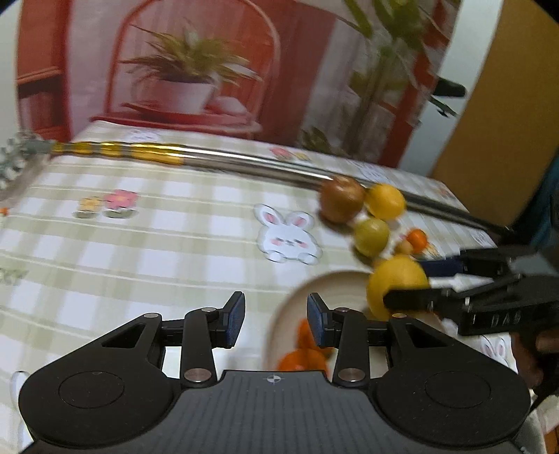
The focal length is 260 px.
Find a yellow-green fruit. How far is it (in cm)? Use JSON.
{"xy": [371, 234], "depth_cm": 29.0}
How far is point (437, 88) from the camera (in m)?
0.766
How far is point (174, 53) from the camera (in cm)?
46.7
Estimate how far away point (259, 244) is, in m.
0.285
